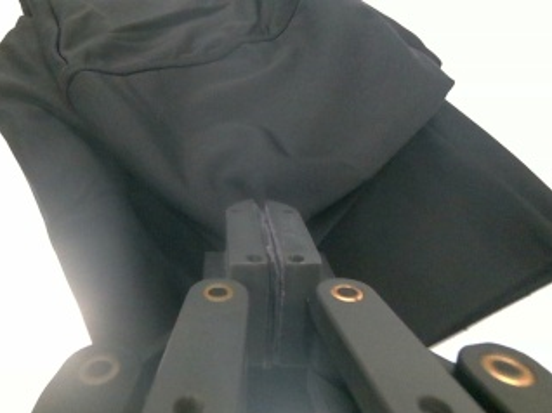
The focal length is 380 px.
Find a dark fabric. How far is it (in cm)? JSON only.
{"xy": [181, 108], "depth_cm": 16.9}
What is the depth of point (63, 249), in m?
0.152
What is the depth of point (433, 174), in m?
0.162
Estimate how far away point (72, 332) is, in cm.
13.9
